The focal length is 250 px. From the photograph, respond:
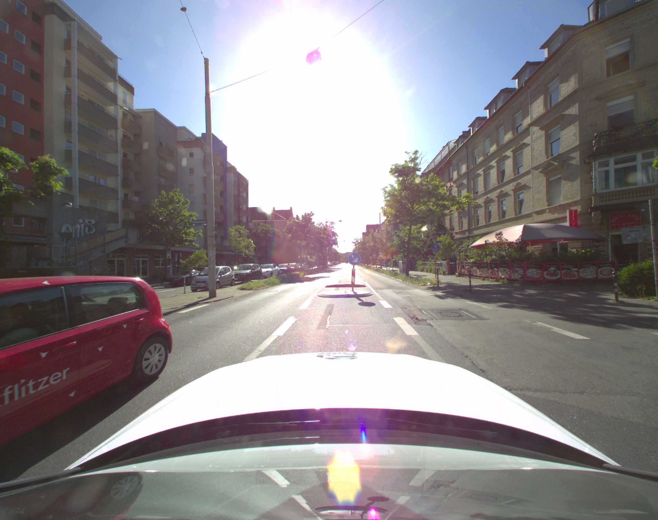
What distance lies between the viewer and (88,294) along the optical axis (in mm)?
2963

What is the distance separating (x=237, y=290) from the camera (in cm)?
1483

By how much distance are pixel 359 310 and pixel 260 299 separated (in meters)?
4.96

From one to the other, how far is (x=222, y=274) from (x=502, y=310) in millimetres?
15710

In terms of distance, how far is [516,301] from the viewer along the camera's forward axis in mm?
8724

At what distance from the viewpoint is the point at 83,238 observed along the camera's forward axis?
704 inches

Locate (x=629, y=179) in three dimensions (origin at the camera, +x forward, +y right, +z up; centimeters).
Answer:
(1500, 1802, 478)

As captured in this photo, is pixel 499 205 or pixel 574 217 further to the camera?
pixel 499 205

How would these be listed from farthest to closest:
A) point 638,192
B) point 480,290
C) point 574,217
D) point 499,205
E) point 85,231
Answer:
point 499,205
point 85,231
point 574,217
point 638,192
point 480,290

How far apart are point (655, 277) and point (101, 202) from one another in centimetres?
4340

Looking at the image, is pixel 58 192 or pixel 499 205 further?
pixel 499 205

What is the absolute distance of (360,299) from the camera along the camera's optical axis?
1004 centimetres

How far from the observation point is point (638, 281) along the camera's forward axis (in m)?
8.98

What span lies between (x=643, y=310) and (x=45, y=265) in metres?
26.8

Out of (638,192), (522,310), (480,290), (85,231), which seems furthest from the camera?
(85,231)

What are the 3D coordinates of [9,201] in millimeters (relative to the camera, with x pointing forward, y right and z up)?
(14345, -18909, 3268)

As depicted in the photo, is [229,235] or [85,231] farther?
[229,235]

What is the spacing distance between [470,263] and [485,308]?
12.9m

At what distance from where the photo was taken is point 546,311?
7.00 m

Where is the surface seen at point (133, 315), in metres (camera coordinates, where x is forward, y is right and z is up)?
(3.11, -2.53, -0.72)

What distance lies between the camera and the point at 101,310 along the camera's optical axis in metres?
3.04

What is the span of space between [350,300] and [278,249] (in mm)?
48279

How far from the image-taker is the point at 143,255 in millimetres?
28663
